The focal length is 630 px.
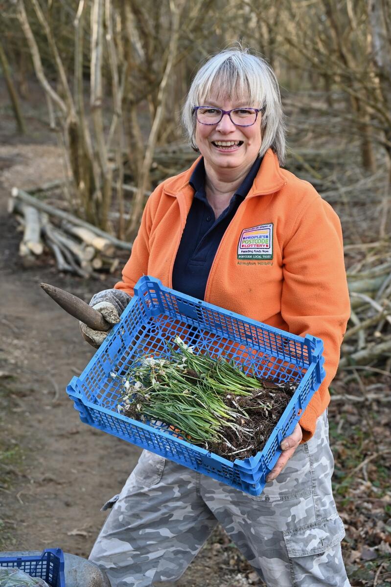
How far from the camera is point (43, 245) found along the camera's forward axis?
8.87m

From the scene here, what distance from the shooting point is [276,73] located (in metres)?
12.1

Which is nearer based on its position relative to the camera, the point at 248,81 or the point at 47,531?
the point at 248,81

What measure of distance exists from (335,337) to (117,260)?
6016mm

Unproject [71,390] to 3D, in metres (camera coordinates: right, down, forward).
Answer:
(-0.38, 0.30, 1.96)

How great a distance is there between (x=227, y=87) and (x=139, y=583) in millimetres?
1873

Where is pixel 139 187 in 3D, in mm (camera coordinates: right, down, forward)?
(-725, -1384, 8242)

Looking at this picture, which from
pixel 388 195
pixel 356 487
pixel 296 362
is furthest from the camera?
pixel 388 195

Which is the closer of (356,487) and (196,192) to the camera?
(196,192)

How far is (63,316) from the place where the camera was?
22.5ft

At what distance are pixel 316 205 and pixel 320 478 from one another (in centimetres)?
93

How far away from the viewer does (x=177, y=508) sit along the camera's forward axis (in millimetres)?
2377

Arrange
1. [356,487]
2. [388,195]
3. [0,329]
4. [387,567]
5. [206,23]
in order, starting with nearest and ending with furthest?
1. [387,567]
2. [356,487]
3. [0,329]
4. [388,195]
5. [206,23]

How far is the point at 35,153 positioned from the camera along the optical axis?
50.4ft

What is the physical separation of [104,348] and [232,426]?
52 cm

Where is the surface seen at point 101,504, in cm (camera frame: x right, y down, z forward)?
(-59, 131, 393)

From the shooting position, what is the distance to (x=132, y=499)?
2414 mm

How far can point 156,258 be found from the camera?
2.43 m

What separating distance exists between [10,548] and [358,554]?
1.85 metres

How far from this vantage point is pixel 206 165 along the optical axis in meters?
2.36

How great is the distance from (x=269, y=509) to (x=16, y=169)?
12.5 meters

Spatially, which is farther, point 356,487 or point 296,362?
point 356,487

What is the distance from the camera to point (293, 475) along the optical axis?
214 centimetres
